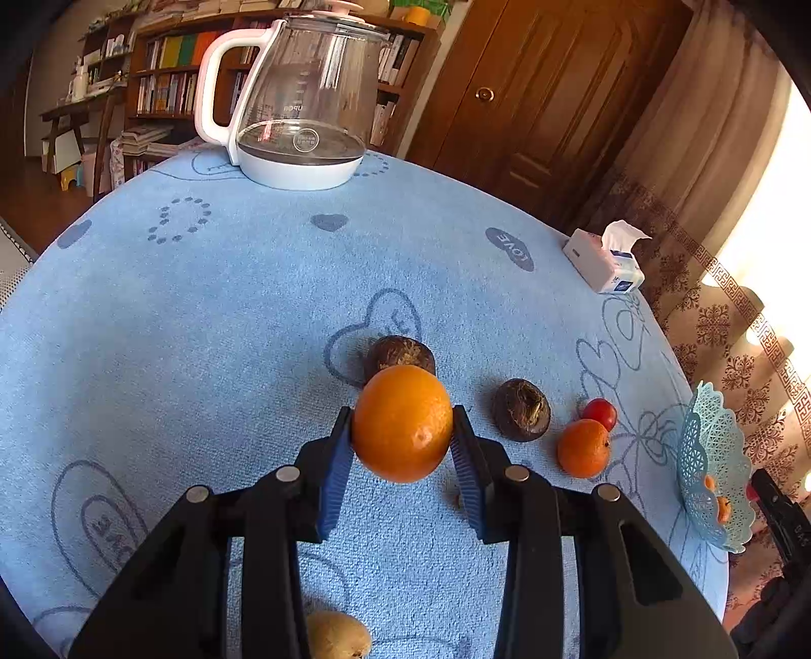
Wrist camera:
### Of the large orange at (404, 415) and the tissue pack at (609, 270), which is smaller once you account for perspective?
the large orange

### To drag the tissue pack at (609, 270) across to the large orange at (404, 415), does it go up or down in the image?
down

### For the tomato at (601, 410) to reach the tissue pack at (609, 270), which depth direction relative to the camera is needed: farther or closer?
farther

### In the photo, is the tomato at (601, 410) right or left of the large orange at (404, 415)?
right

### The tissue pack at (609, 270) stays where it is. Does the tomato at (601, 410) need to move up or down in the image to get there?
up

